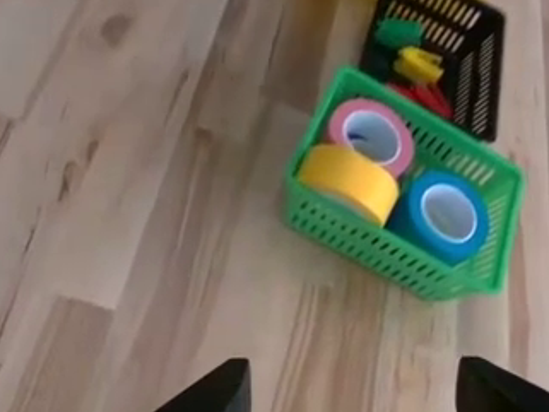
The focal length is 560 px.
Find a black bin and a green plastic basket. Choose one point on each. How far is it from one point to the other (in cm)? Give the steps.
Black bin: at (460, 19), depth ≈ 46.9 cm
Green plastic basket: at (454, 153), depth ≈ 39.4 cm
Gap in the image plane ≈ 13.5 cm
Depth gap = 46.9 − 39.4 = 7.5 cm
Total distance = √(gap in the image plane² + depth gap²) = √(13.5² + 7.5²) = 15.4 cm
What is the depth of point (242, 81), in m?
0.41
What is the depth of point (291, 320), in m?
0.35
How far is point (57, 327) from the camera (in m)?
0.30
